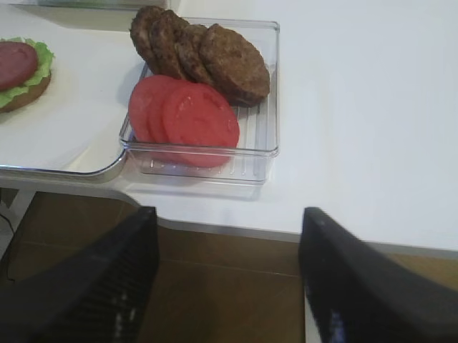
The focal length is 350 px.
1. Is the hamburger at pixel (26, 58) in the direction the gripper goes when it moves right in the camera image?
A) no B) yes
A
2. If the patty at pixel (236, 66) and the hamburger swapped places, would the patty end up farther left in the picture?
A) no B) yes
B
